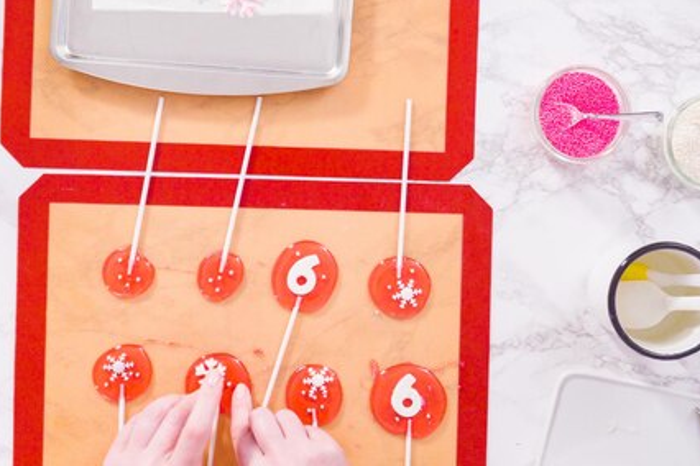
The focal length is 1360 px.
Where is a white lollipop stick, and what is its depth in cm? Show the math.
Position in the image: (145, 186)
Opposite edges: (128, 278), (161, 97)
Size in pixels = sqrt((161 - 128)**2 + (278 - 97)**2) = 184 px
Physical size ~ 11.3 cm
Distance = focal length * physical size / size in pixels = 1360 * 11.3 / 184 = 83.5 cm
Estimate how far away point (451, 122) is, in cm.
85.9
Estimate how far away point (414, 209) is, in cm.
85.6
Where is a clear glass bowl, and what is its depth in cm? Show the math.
Position in the image: (620, 110)
Opposite edges: (549, 151), (612, 76)
Size in pixels = sqrt((612 - 549)**2 + (151 - 76)**2) = 98 px
Physical size ~ 6.1 cm
Distance = focal length * physical size / size in pixels = 1360 * 6.1 / 98 = 84.7 cm
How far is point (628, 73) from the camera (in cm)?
87.0
